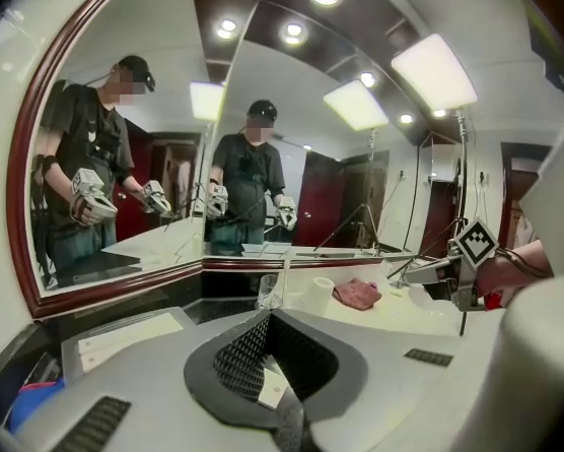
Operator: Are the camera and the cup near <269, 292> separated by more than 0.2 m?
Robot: Yes.
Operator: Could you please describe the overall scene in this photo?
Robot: The photo shows a wide, distorted view of a room with large framed mirrors above a counter. The mirrors reflect a person in dark clothing and a cap holding white devices, along with lights and a dark red door. Parts of a grey gripper fill the foreground, and a reddish cloth and a few other items rest on the counter.
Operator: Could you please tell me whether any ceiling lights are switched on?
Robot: Yes, they are on.
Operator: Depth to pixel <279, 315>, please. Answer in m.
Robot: About 0.093 m.
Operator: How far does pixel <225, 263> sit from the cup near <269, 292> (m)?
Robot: About 0.144 m.
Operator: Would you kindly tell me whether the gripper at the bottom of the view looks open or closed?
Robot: The gripper's dark textured fingers appear to be open, with a gap between them.
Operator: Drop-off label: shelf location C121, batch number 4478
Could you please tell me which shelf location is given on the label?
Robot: Shelf location C121
